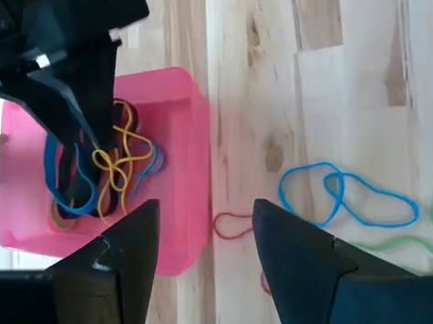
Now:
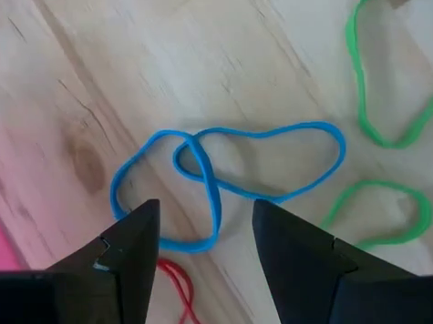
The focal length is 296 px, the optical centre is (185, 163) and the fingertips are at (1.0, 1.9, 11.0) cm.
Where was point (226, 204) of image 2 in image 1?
[338, 213]
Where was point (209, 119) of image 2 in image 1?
[352, 167]
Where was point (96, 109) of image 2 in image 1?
[295, 133]
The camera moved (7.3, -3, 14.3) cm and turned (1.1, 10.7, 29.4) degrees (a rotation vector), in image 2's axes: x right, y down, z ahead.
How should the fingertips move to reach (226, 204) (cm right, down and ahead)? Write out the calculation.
Match in image 1: (338, 213)
Lens distortion: small
Without the rotation = (338, 213) rotated by (-1.1, -10.7, -29.4) degrees = (281, 152)
Parallax in x = 281 - 226 = 55 px
Pixels from centre = 281 - 185 = 96 px
Depth = (focal length * move right - pixels from centre * move ahead) / parallax = (296 * 7.3 - 96 * 14.3) / 55 = (2160.8 - 1372.8) / 55 = 788 / 55 = 14.3 cm
Right of the camera = (x - centre x) * depth / focal length = (226 - 185) * 14.3 / 296 = 2.0 cm
Down from the camera = (y - centre y) * depth / focal length = (204 - 163) * 14.3 / 296 = 2.0 cm
From the fingertips = (right, down, depth) - fingertips = (2.0, 2.0, 14.3) - (1.0, 1.9, 11.0) = (1.0, 0.1, 3.3) cm
Between the fingers? no
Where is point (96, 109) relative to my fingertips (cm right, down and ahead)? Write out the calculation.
Match in image 1: (295, 133)
Lens distortion: small
Without the rotation = (295, 133) rotated by (-1.1, -10.7, -29.4) degrees = (212, 105)
Parallax in x = 212 - 96 = 116 px
Pixels from centre = 212 - 185 = 27 px
Depth = (focal length * move right - pixels from centre * move ahead) / parallax = (296 * 7.3 - 27 * 14.3) / 116 = (2160.8 - 386.1) / 116 = 1774.7 / 116 = 15.3 cm
Right of the camera = (x - centre x) * depth / focal length = (96 - 185) * 15.3 / 296 = -4.6 cm
Down from the camera = (y - centre y) * depth / focal length = (109 - 163) * 15.3 / 296 = -2.8 cm
From the fingertips = (right, down, depth) - fingertips = (-4.6, -2.8, 15.3) - (1.0, 1.9, 11.0) = (-5.6, -4.7, 4.3) cm
Between the fingers? no
